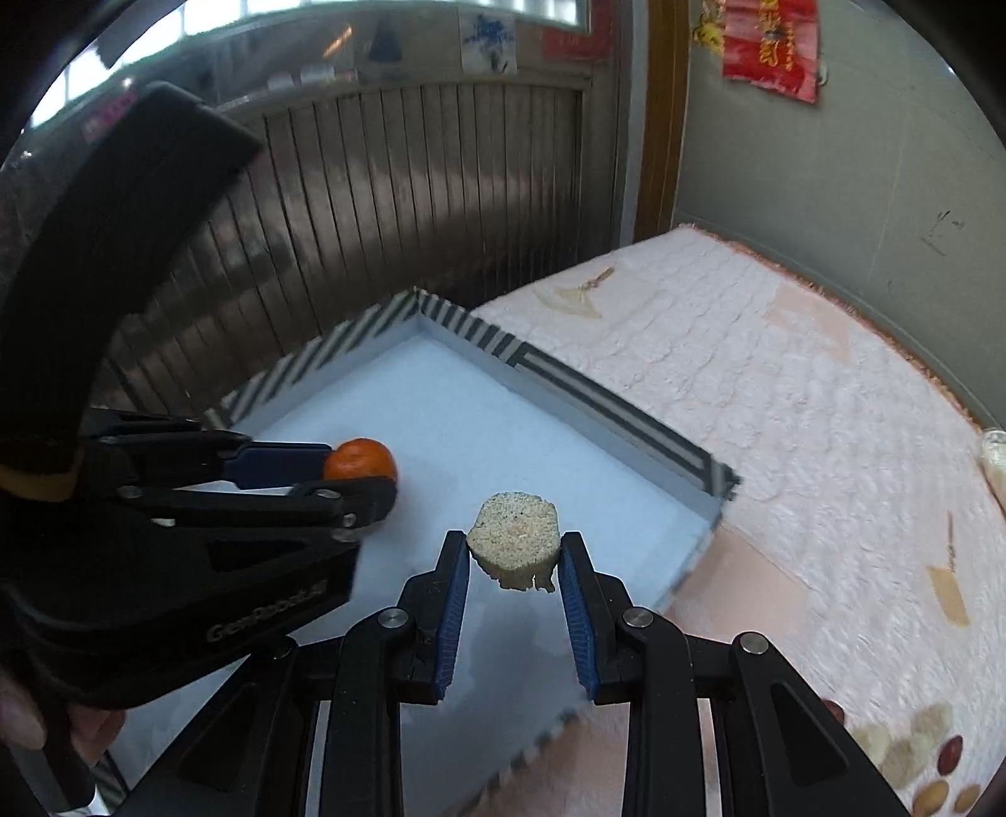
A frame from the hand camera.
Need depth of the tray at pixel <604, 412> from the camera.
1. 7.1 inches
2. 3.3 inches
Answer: 1.
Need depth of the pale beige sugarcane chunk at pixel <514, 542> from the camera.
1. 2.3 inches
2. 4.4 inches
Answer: 2.
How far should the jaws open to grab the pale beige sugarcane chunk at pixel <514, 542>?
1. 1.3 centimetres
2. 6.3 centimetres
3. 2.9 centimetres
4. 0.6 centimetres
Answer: 3.
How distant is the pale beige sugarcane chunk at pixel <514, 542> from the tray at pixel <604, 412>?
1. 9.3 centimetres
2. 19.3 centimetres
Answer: 1.
